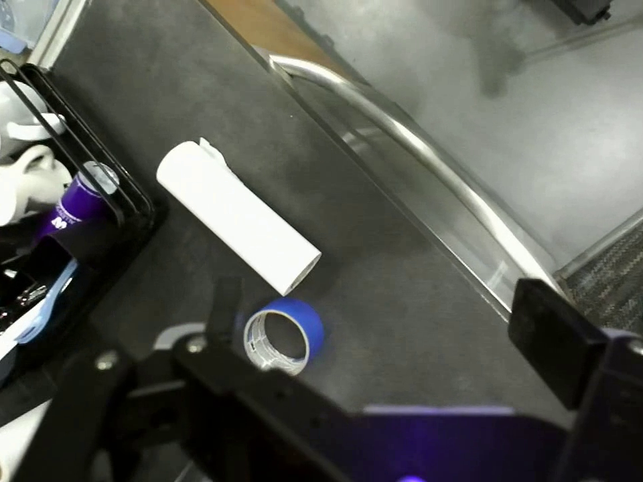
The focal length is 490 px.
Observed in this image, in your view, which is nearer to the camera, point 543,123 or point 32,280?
point 32,280

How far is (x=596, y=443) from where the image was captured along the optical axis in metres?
0.08

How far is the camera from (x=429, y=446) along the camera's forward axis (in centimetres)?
8.6

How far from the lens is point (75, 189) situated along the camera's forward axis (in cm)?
56.2

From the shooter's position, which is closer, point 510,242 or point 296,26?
point 510,242

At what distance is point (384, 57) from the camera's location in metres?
1.39

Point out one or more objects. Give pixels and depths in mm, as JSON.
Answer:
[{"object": "tape", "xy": [310, 323], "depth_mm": 573}]

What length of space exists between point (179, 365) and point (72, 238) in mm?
486

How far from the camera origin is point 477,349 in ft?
1.75

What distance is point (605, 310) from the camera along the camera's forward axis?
4.354 feet

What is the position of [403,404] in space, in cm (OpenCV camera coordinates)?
(9.3, 18.8, 57.1)

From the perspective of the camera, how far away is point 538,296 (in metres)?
0.15

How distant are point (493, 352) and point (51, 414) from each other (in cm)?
50.4

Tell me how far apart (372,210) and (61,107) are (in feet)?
1.39

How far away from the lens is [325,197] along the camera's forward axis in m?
0.57

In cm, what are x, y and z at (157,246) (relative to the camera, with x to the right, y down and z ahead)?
(-22.6, 0.8, 66.3)

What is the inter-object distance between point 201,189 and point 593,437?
507 mm

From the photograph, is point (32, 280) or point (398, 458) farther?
point (32, 280)
